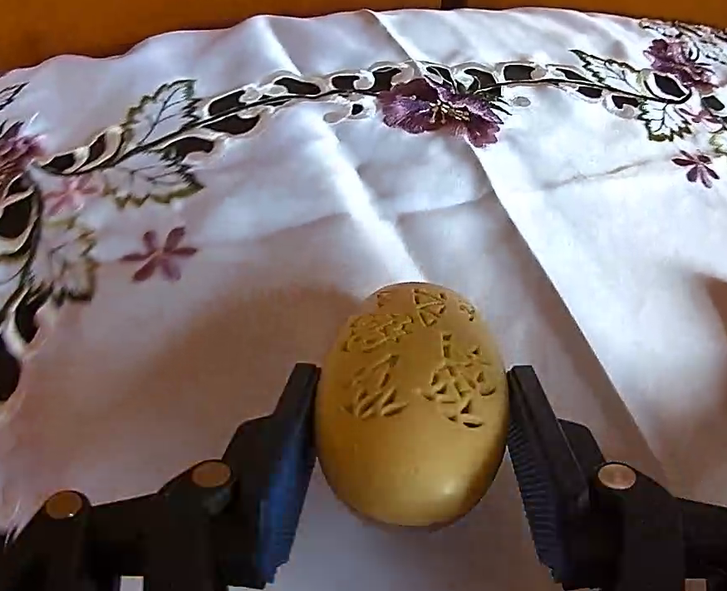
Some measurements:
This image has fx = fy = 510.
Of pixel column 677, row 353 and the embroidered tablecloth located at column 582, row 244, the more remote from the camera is the embroidered tablecloth located at column 582, row 244.
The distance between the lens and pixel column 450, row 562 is 12.2 cm.
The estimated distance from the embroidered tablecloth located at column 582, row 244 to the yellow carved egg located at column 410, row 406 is 13.0 cm.
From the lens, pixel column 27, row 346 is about 15.5 cm away.
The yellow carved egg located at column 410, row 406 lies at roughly 9.5 cm from the camera.
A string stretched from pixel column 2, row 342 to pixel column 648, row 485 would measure 20.0 cm.
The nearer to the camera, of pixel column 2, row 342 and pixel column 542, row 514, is pixel column 542, row 514.
